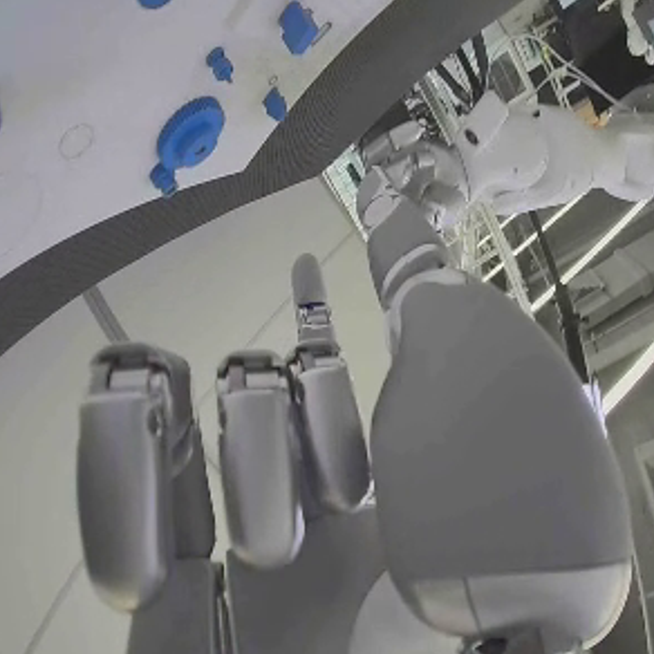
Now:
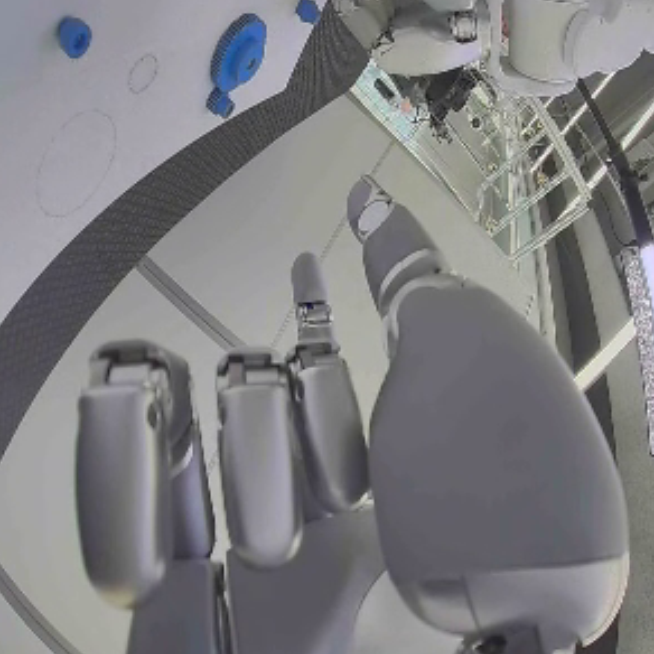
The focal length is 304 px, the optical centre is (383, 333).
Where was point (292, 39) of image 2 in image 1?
[254, 129]
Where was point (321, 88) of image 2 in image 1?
[286, 171]
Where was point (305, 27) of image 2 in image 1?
[271, 121]
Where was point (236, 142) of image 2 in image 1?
[181, 212]
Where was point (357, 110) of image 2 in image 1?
[324, 192]
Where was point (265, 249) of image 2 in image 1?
[205, 307]
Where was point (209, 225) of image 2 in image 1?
[153, 265]
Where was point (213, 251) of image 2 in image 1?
[152, 295]
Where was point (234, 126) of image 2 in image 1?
[180, 198]
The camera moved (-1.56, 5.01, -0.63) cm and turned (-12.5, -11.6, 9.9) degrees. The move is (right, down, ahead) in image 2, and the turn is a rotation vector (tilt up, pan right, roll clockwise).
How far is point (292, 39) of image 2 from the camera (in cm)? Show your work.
Same point in image 1: (254, 129)
Lens distortion: too large to triangulate
Depth ~ 28.8 cm
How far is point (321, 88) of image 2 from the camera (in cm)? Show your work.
Same point in image 1: (286, 171)
Lens distortion: too large to triangulate
Depth ~ 53.4 cm
